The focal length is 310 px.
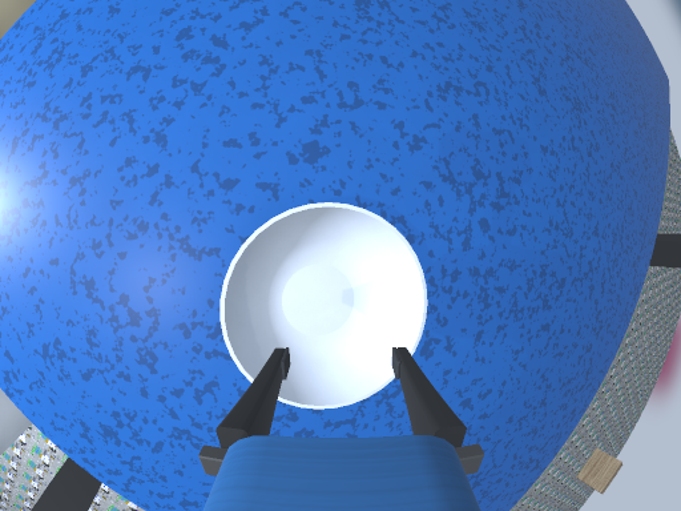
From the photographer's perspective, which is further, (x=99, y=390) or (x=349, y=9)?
(x=349, y=9)

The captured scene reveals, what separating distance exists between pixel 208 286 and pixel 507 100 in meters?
0.384

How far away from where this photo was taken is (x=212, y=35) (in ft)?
0.720

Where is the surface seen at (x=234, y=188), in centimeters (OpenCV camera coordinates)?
(-8.5, -5.4, 23.6)

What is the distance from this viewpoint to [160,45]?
0.207 m

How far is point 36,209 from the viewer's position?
0.185 m

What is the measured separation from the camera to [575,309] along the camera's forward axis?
35.7 centimetres

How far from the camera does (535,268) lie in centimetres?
32.6

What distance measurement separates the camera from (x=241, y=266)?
0.205 meters

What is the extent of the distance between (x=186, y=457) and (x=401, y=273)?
0.270 m

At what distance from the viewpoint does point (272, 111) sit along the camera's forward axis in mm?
240

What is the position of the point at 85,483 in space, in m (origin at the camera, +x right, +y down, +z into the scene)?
(-0.985, 0.882, 0.664)

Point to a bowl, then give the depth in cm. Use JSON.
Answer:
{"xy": [325, 302], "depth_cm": 25.6}

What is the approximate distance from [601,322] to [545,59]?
1.432ft

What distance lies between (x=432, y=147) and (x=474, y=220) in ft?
0.281

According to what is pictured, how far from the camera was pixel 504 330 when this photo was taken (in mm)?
317

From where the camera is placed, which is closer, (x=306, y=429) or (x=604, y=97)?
(x=306, y=429)

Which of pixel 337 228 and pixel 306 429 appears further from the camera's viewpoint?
pixel 306 429
